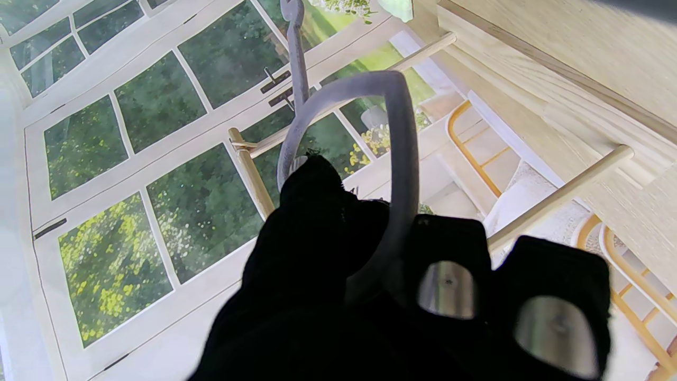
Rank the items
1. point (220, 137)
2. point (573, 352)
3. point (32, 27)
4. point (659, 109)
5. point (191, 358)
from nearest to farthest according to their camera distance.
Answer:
point (573, 352) < point (659, 109) < point (191, 358) < point (220, 137) < point (32, 27)

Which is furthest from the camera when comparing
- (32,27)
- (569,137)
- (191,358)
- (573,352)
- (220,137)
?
(32,27)

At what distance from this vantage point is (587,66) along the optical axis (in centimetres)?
26.0

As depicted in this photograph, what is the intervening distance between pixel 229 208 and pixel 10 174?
1.729 feet

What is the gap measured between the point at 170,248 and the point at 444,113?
57.2 cm

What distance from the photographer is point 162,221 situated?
54.2cm

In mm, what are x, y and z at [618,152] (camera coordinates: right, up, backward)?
(261, 38, -273)

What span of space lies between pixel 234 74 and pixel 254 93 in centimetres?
7.1

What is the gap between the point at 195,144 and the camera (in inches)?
23.10

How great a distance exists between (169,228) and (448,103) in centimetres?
58.3

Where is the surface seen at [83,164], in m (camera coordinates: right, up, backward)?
(-0.557, 0.059, -0.605)

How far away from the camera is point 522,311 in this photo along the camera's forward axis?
77 mm

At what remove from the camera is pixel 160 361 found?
459 mm

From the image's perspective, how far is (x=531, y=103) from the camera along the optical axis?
360mm

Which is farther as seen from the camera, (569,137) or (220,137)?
(220,137)

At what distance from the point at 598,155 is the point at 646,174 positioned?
4.8cm

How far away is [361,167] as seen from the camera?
0.530m

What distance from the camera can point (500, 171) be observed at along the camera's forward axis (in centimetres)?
52.3

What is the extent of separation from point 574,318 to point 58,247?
77.5 centimetres

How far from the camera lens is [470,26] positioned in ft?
1.191

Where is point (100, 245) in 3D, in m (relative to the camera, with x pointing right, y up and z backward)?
(-0.463, -0.101, -0.539)

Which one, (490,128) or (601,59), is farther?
(490,128)

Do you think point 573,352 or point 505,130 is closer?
point 573,352
